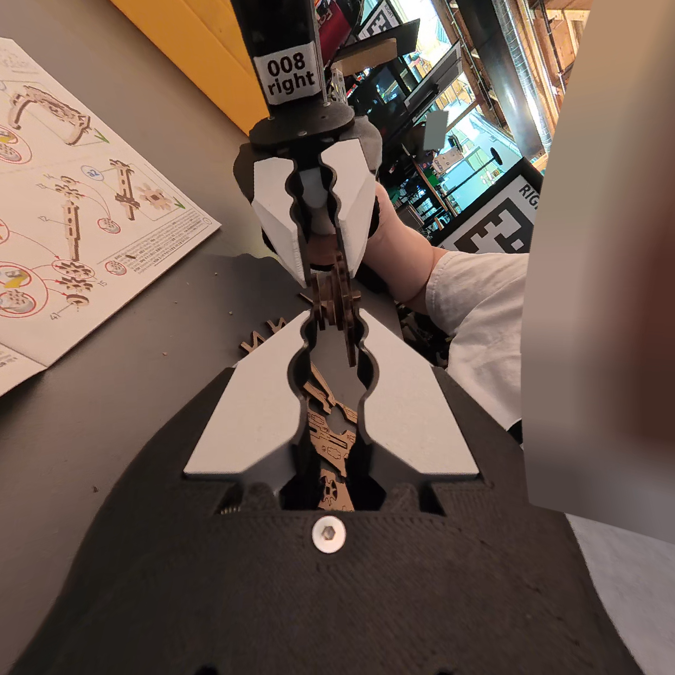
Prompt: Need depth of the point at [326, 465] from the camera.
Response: roughly 184 mm

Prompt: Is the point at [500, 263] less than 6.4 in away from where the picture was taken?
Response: nope

